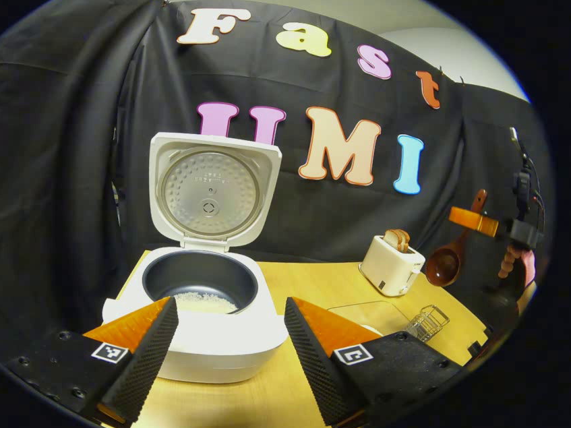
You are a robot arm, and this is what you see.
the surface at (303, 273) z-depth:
69.4 cm
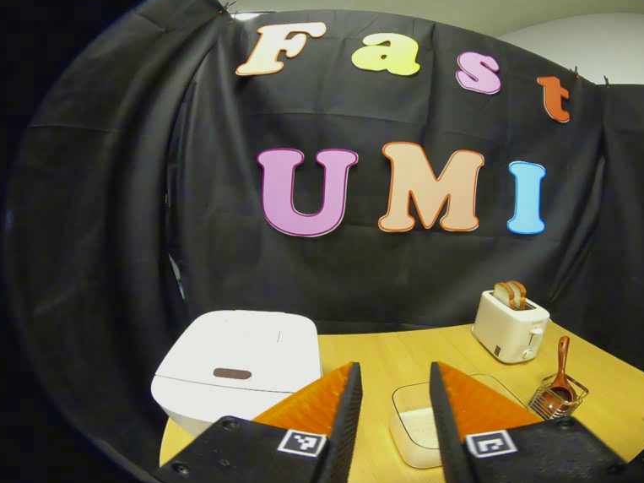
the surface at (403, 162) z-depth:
72.1 cm
